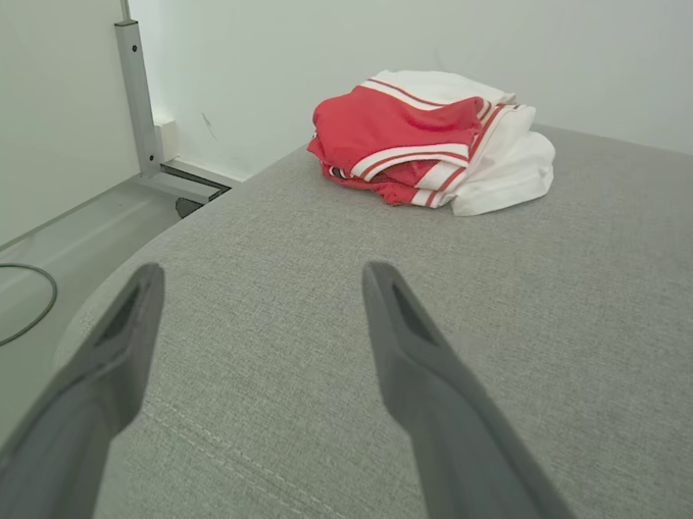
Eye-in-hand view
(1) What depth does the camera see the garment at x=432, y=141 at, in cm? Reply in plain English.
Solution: The distance between the lens and the garment at x=432, y=141 is 37.0 cm.
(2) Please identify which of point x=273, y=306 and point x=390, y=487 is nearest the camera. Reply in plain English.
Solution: In the comparison between point x=273, y=306 and point x=390, y=487, the closer to the camera is point x=390, y=487.
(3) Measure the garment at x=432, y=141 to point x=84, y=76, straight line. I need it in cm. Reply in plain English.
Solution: The estimated distance from point x=84, y=76 to the garment at x=432, y=141 is 69.5 cm.
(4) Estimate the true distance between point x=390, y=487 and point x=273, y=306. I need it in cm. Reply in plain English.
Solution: Taking depth into account, point x=390, y=487 and point x=273, y=306 are 12.1 cm apart.
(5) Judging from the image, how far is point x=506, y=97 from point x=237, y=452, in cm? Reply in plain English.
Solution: The distance from point x=506, y=97 to point x=237, y=452 is 37.8 cm.
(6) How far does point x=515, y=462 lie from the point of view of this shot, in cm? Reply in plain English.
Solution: Relative to the camera, point x=515, y=462 sits at a depth of 7.1 cm.
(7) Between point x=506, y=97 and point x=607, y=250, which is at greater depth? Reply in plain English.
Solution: Out of point x=506, y=97 and point x=607, y=250, the one further from the camera is point x=506, y=97.
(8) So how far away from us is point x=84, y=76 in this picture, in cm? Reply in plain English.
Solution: Looking through the camera, point x=84, y=76 is about 78.4 cm away.
